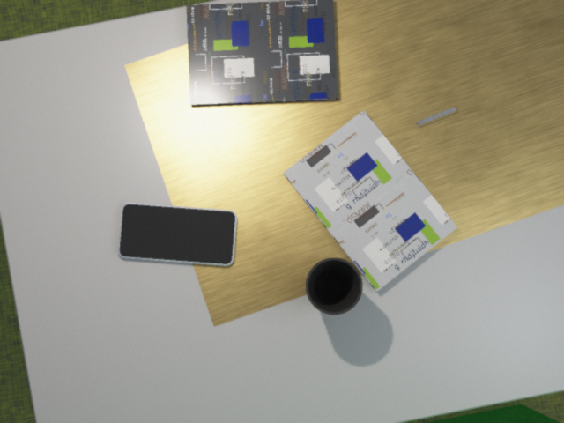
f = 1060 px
Give the depth of the book at (262, 52) relative to the camera.
roughly 1.34 m

Estimate the distance between the camera and the cup at (334, 285).
roughly 1.33 m

Please tell me the depth of the spot at pixel (230, 65) as seen from the camera.
roughly 1.34 m

Estimate depth: the spot at pixel (259, 97).
roughly 1.34 m

